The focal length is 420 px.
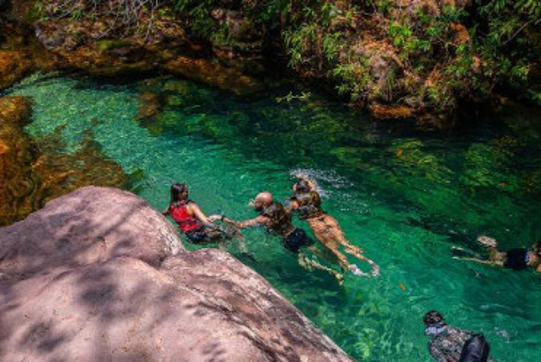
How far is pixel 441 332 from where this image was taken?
16.2 ft

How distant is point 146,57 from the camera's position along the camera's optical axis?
12.6 metres

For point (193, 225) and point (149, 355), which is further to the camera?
point (193, 225)

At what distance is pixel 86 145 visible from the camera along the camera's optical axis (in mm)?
9372

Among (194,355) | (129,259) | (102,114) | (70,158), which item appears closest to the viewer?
(194,355)

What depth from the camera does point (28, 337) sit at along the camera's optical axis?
105 inches

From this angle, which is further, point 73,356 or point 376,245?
point 376,245

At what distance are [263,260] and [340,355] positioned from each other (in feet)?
10.4

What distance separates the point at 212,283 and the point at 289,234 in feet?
9.77

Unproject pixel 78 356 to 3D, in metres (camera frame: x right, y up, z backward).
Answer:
(-1.15, -1.07, -2.53)

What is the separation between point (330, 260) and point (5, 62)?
9982 millimetres

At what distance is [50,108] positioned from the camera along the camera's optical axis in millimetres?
10550

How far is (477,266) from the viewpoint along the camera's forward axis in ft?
20.6

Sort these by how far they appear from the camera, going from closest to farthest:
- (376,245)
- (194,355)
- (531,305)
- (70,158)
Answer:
(194,355) → (531,305) → (376,245) → (70,158)

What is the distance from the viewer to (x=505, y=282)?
596cm

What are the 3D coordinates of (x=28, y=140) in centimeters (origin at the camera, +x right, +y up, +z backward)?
(-488, 75, -904)

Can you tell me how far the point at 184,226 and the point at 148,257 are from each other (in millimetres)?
2388

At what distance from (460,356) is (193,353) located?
3363mm

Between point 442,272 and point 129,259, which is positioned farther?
point 442,272

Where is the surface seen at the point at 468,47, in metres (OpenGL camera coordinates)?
(4.62, 3.03, -9.83)

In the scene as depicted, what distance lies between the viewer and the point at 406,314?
5.62m

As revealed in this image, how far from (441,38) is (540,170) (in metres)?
3.80

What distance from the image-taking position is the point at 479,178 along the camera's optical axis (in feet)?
27.0
